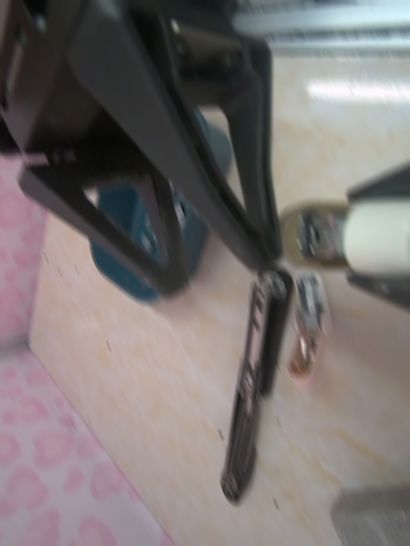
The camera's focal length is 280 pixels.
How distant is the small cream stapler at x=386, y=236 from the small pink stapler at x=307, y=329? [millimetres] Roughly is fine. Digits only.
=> 234
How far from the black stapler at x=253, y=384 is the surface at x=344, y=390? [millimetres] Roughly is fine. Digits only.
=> 86
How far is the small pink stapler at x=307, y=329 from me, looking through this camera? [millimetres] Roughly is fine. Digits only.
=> 287
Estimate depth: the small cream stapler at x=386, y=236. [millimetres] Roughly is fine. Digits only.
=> 68
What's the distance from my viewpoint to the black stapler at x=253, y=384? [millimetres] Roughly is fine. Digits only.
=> 324
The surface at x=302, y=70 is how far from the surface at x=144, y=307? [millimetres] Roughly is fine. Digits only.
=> 383
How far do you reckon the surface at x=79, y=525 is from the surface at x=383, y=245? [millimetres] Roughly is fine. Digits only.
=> 656
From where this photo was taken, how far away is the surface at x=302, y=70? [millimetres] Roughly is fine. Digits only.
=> 266
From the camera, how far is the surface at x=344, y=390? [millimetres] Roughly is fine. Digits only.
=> 298
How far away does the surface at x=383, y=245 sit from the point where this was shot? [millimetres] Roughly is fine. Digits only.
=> 69
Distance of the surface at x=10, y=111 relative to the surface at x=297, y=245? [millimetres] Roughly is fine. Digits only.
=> 107
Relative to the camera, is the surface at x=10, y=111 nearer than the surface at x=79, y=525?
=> Yes
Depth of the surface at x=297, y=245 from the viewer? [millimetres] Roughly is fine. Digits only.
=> 97
